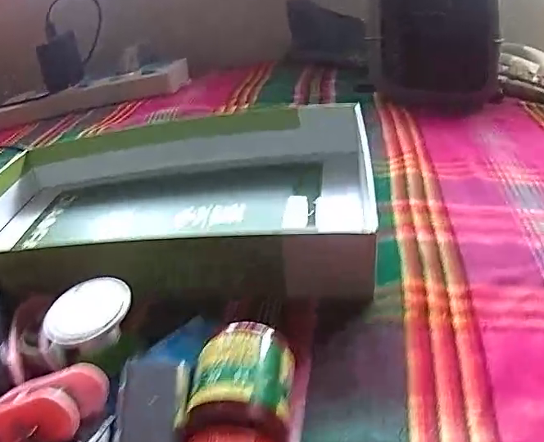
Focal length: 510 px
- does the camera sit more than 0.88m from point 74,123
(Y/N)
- N
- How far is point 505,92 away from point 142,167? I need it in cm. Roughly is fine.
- roughly 37cm
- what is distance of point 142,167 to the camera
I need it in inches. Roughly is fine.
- roughly 14in
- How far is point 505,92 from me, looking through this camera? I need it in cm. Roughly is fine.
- roughly 48cm
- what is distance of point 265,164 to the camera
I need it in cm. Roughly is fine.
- roughly 33cm
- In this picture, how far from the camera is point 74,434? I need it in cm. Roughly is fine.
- roughly 14cm
